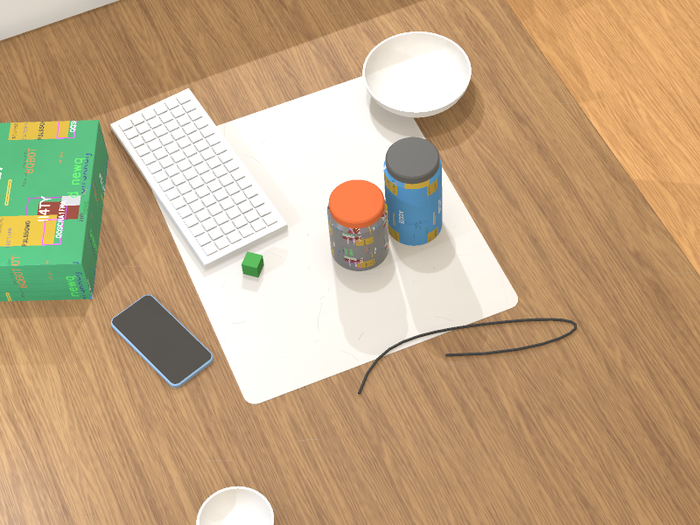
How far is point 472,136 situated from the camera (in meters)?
2.40

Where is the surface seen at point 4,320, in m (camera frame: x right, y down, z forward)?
(-0.468, 0.079, 2.246)

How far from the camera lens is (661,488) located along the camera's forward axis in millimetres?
2049

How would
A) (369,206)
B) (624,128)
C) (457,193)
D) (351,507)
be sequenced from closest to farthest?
(351,507)
(369,206)
(457,193)
(624,128)

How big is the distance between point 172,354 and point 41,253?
22.2 centimetres

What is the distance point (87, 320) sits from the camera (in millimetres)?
2239

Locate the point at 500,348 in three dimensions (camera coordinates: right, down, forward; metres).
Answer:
(0.199, 0.113, 2.181)

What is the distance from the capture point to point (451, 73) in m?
2.45

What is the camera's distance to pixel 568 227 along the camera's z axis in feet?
7.52

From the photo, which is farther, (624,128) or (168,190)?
(624,128)

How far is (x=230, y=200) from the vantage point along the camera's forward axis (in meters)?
2.33

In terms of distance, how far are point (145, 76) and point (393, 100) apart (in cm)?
37.8

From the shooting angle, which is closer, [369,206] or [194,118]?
[369,206]

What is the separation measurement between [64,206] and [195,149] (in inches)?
9.14

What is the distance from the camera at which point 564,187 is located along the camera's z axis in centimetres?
233.3

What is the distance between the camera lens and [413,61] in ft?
8.11

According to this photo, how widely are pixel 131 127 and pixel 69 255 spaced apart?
0.959 ft
